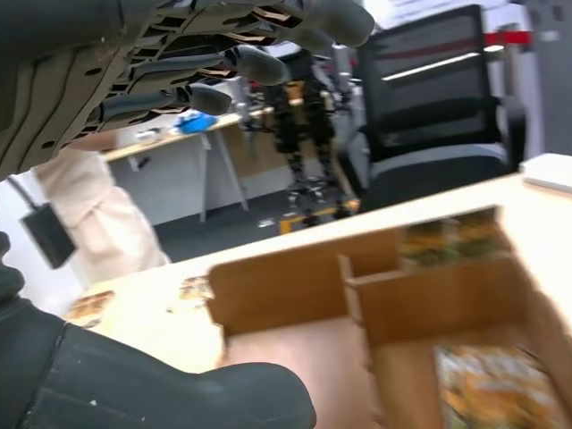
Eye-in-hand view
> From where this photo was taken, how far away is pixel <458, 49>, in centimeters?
It's about 122.5 centimeters away.
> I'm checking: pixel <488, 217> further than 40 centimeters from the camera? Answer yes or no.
No
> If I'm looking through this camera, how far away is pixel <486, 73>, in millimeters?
Looks like 1221 millimeters.
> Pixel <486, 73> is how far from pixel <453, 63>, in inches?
roughly 4.1 inches
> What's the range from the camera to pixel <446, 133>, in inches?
51.1 inches from the camera.
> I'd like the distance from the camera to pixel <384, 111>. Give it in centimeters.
The camera is 132.6 centimeters from pixel <384, 111>.
